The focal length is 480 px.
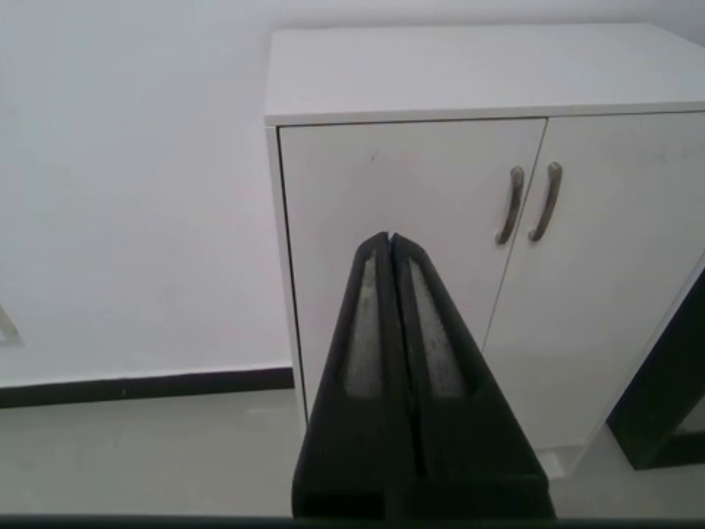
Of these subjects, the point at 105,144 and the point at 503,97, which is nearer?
the point at 503,97

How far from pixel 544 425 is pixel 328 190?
53.8 centimetres

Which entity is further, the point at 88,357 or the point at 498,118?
the point at 88,357

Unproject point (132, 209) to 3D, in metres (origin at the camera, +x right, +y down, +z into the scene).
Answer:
(-0.316, -0.079, 0.688)

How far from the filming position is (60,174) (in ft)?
2.105

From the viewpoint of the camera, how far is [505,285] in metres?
0.508

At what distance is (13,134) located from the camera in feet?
1.974

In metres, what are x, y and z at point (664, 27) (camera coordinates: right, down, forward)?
(0.394, -0.300, 0.611)

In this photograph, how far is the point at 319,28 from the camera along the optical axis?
55.7 centimetres

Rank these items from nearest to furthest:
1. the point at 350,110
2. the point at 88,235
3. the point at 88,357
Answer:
1. the point at 350,110
2. the point at 88,235
3. the point at 88,357

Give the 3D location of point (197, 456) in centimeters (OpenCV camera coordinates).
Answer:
(-28.8, 35.4, 88.1)

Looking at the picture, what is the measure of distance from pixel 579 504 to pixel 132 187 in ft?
2.952

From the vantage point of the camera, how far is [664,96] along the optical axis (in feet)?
1.305

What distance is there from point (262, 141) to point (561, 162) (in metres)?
0.386

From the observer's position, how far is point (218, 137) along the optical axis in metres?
0.633

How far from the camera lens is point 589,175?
0.429 meters

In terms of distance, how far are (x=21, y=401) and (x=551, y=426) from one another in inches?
38.11

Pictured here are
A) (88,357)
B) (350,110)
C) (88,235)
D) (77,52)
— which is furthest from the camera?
(88,357)

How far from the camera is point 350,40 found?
0.509 metres

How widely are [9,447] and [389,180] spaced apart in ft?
3.047

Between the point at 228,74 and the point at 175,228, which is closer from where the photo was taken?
the point at 228,74

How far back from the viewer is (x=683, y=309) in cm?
72.3

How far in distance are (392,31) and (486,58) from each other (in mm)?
132
